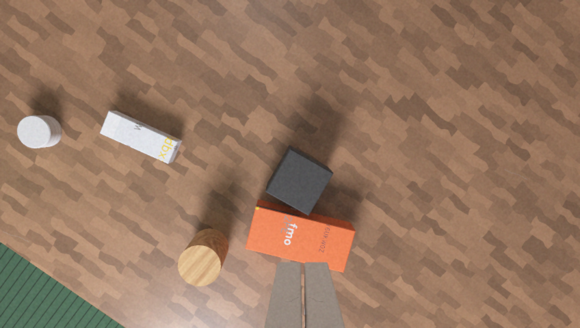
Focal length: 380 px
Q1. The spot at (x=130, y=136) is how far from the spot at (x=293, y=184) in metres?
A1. 0.171

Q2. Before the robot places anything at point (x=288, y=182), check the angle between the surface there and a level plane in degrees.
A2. 0

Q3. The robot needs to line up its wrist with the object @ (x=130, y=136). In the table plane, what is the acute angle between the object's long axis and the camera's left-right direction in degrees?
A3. 25

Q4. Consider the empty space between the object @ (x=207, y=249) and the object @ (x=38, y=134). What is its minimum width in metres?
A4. 0.173

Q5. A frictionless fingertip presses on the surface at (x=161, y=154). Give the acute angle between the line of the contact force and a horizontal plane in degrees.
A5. 90

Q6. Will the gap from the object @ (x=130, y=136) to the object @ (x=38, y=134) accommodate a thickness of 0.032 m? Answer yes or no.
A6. Yes.

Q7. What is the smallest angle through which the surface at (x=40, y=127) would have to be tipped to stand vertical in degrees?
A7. 90

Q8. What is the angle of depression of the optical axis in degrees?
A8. 83

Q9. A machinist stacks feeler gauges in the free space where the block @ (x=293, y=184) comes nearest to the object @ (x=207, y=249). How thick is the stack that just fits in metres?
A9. 0.074

